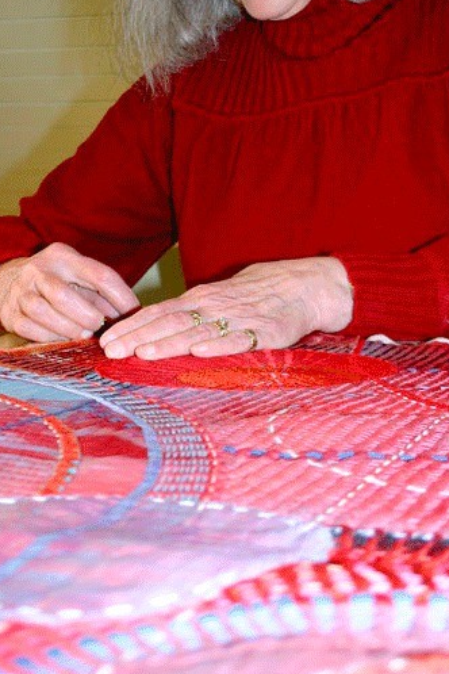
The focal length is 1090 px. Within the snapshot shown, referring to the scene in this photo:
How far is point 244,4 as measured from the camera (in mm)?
1333

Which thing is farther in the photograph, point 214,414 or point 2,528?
point 214,414

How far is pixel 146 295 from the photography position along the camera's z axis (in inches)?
121

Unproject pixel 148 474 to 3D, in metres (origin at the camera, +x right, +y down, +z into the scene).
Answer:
(-0.04, 0.06, 0.53)

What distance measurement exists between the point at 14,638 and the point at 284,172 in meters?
0.98

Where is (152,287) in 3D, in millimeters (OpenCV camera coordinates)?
(-198, -136, 3001)

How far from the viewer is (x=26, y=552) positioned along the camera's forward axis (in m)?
0.41

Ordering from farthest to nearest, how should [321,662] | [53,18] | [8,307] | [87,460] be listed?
1. [53,18]
2. [8,307]
3. [87,460]
4. [321,662]

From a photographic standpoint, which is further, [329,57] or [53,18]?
[53,18]

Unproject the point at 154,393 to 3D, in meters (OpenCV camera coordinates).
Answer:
(-0.05, 0.04, 0.73)

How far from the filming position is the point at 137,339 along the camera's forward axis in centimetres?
86

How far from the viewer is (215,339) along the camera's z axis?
859 millimetres

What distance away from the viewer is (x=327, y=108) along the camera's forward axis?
1.27m

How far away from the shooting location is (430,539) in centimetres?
43

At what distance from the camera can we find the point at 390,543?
0.42 m

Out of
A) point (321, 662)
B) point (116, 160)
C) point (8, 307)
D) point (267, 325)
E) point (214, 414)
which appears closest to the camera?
point (321, 662)

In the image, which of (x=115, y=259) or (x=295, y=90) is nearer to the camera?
(x=295, y=90)

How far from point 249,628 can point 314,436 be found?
0.26 meters

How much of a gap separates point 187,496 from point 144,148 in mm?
1007

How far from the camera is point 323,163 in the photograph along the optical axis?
4.11 feet

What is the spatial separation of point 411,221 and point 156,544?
0.85 meters

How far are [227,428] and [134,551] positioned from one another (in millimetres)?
210

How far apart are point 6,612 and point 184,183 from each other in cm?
107
